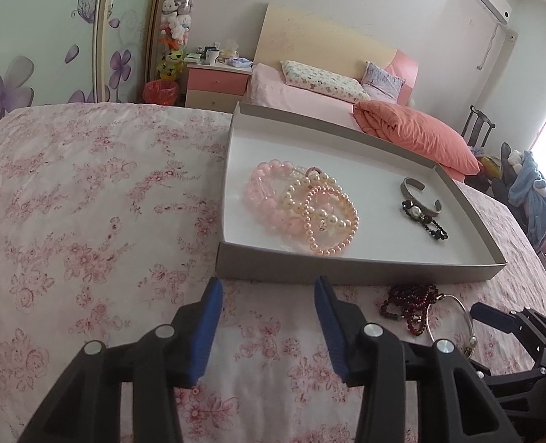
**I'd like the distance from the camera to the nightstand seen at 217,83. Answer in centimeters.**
About 159.2 cm.

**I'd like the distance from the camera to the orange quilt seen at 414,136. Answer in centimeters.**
About 102.0 cm.

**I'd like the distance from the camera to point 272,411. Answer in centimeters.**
About 10.3 cm.

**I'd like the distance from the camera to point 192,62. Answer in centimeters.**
About 147.9 cm.

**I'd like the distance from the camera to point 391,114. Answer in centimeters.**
About 107.9 cm.

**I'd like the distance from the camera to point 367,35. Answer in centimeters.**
About 160.1 cm.

